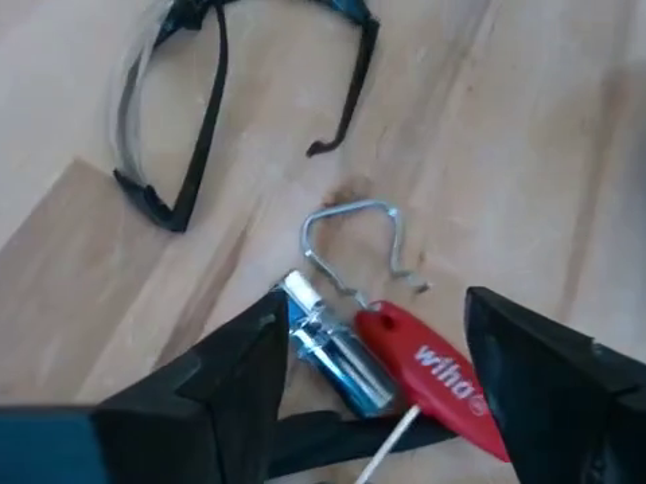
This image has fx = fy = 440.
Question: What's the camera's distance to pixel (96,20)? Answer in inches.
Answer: 6.7 in

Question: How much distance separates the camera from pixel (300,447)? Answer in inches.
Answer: 5.7 in

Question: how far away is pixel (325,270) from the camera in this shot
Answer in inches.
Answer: 7.0 in

